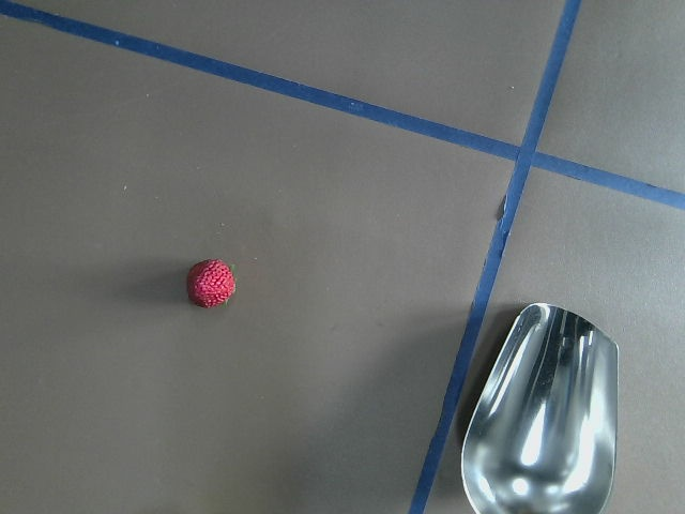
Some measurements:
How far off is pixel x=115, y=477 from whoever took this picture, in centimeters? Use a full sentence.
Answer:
Relative to the camera, pixel x=115, y=477 sits at a depth of 34.5 centimeters.
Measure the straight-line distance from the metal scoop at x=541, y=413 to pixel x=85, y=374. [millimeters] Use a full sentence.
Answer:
The segment joining the metal scoop at x=541, y=413 and pixel x=85, y=374 has a length of 310 millimeters.
